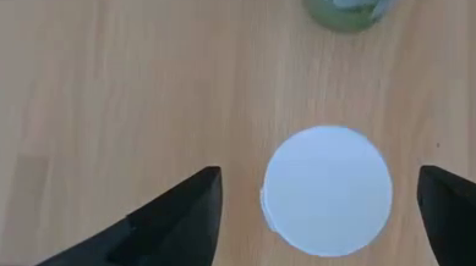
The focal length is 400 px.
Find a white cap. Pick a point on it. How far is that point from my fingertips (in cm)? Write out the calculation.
Where the fingertips would meet: at (328, 190), depth ≈ 10.9 cm
White cap: at (328, 182), depth ≈ 14.2 cm
Forward = object depth - fingertip depth = 14.2 - 10.9 = 3.3 cm
Right of the fingertips ≈ 0.3 cm
Down from the fingertips ≈ 0.3 cm
Straight-line distance = sqrt(forward^2 + right^2 + down^2) = sqrt(3.3^2 + 0.3^2 + 0.3^2) = 3.3 cm
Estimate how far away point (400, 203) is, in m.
0.241
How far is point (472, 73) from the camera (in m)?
0.266
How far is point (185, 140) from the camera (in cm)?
23.5
